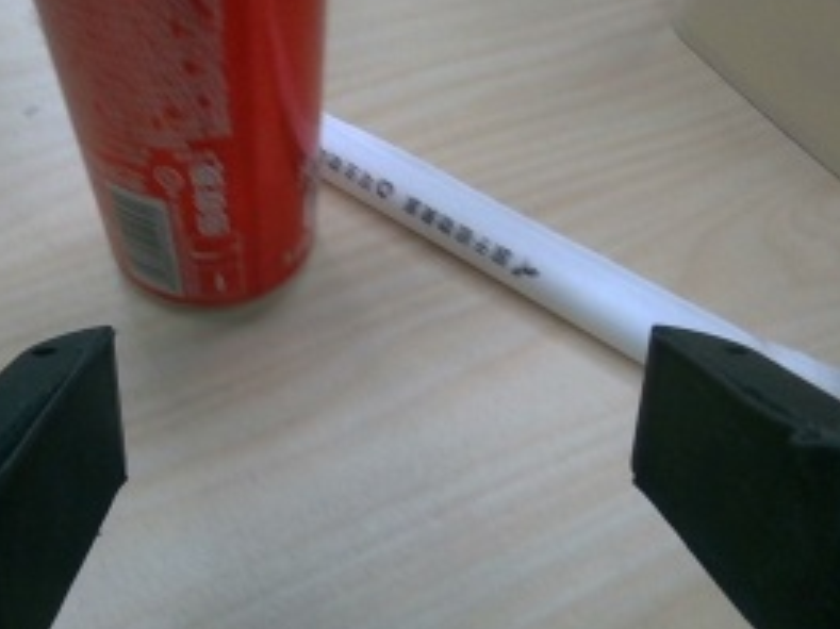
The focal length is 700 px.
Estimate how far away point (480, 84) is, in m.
0.24
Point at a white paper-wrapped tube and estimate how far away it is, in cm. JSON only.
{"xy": [541, 263], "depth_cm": 18.1}
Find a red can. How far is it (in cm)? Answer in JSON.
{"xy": [180, 14], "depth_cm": 11.2}
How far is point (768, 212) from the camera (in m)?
0.21
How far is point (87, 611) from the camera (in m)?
0.14
